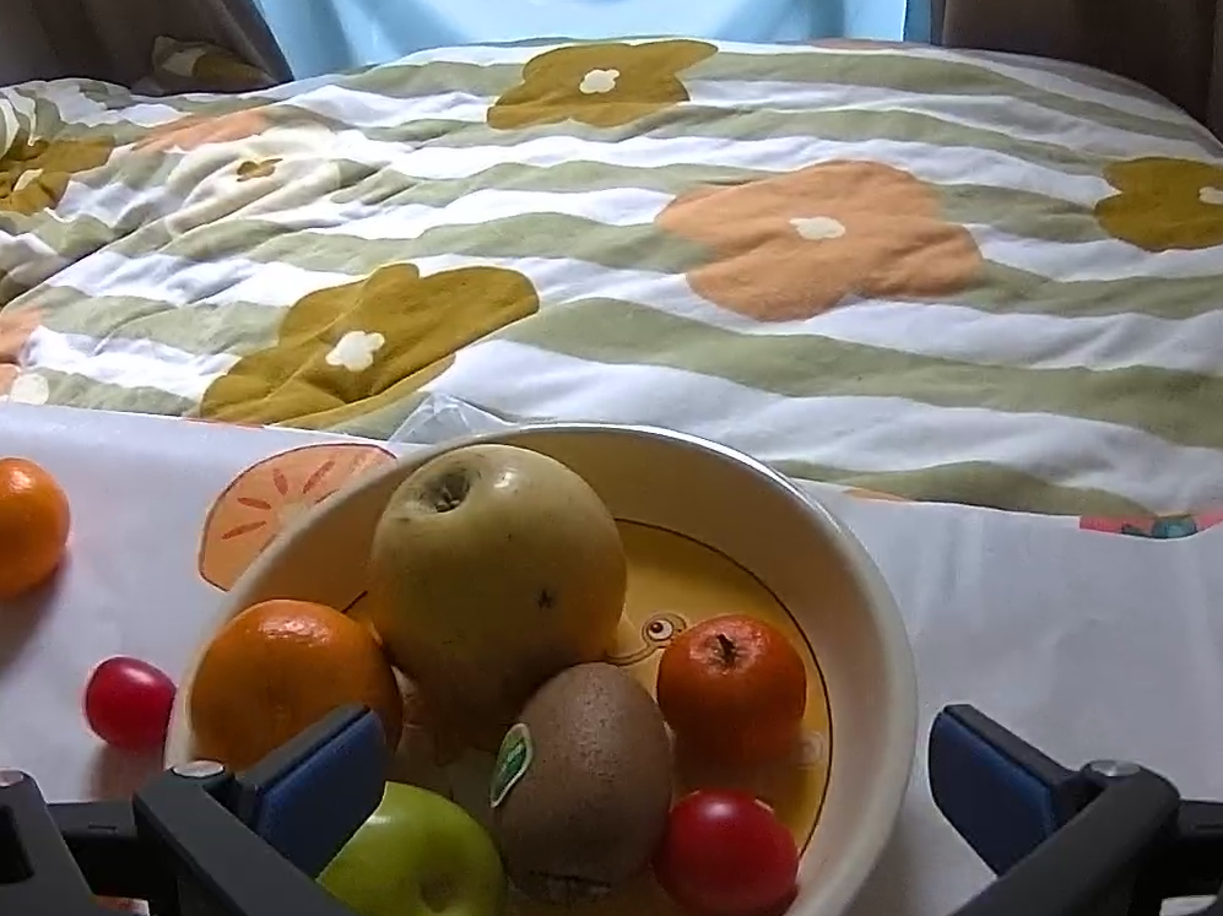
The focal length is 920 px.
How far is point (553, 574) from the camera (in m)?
0.23
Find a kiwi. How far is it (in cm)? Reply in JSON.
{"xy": [579, 795], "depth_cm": 19.0}
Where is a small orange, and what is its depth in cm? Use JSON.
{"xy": [7, 518], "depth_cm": 29.7}
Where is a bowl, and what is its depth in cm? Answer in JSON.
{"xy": [715, 529], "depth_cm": 28.4}
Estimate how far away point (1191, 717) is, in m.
0.23
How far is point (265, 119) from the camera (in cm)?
111.5
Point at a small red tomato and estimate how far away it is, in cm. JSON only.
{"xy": [730, 861], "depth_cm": 19.3}
